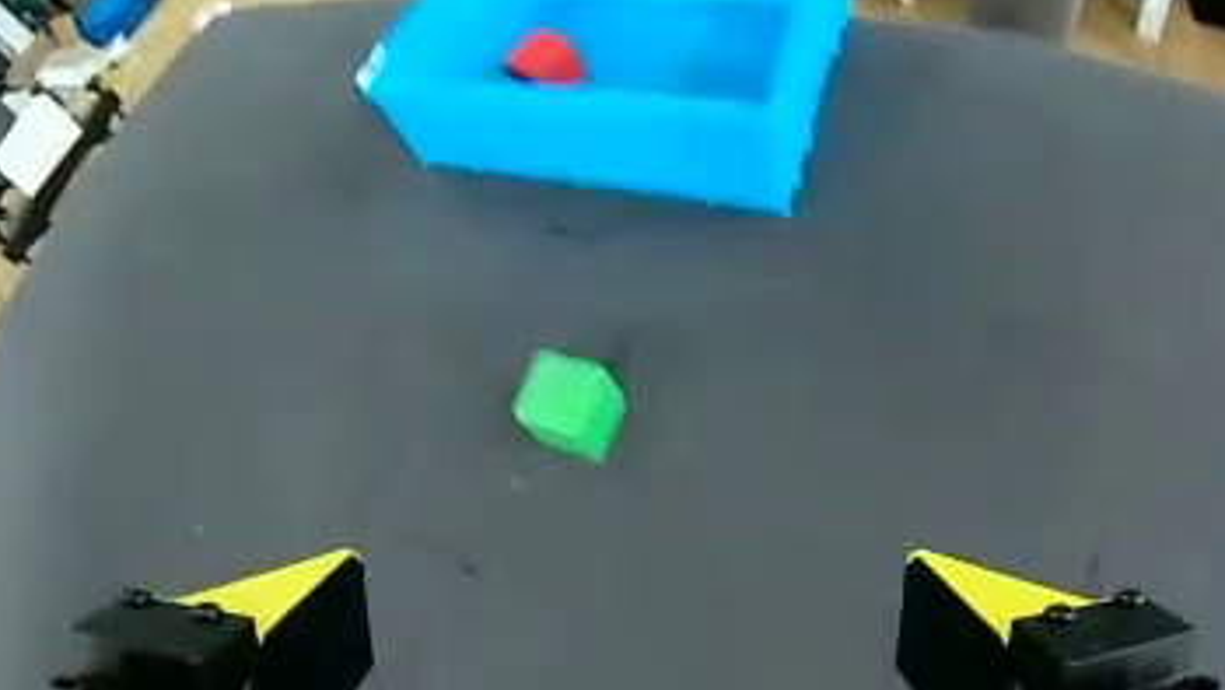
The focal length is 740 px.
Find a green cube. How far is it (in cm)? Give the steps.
Position in the image: (572, 401)
Opposite edges: (524, 383), (620, 425)
Apparent span = √((620 - 524)² + (425 - 383)²) = 105 px
Actual span ≈ 4.2 cm
Depth = focal length · actual span / apparent span = 740 · 4.2 / 105 = 29.6 cm
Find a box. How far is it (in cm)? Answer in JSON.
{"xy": [761, 141], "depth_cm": 29.4}
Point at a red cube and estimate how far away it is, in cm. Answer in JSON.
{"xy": [540, 54], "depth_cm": 38.7}
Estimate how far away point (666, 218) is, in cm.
35.0
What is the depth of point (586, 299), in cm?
33.8
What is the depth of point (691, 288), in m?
0.328
